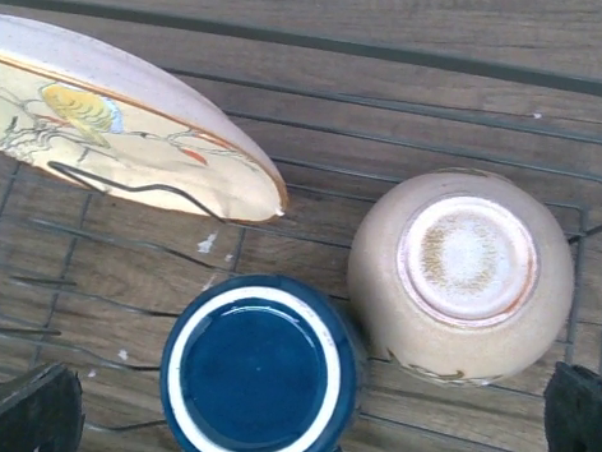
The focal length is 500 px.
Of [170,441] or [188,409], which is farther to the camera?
[170,441]

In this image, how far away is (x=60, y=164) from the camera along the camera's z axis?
1.014 ft

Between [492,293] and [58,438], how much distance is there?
0.173m

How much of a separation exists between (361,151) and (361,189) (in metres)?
0.026

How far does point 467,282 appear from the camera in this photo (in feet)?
0.698

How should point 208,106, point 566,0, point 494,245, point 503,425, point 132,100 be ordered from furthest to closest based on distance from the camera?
point 566,0 > point 503,425 > point 494,245 > point 208,106 > point 132,100

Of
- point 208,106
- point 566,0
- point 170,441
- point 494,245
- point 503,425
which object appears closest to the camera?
point 208,106

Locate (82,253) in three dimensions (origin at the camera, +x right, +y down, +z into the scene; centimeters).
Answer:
(-14.7, 1.8, 33.5)

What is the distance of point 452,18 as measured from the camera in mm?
337

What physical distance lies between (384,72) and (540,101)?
0.335 feet

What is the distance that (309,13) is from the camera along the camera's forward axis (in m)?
0.354

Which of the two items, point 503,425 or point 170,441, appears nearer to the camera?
point 503,425

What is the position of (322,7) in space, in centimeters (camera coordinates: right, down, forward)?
(1.5, -15.8, 35.4)

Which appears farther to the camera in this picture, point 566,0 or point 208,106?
point 566,0

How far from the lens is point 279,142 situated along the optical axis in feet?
1.094

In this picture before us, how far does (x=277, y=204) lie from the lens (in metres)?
0.244

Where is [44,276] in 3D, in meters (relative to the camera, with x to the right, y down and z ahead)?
(-0.173, 0.034, 0.335)

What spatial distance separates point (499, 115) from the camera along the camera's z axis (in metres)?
0.317

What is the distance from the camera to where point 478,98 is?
0.321m

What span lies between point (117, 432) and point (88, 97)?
8.05 inches

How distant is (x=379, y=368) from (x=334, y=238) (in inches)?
3.24

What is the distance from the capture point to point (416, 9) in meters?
0.343

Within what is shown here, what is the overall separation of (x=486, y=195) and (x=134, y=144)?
0.580 feet
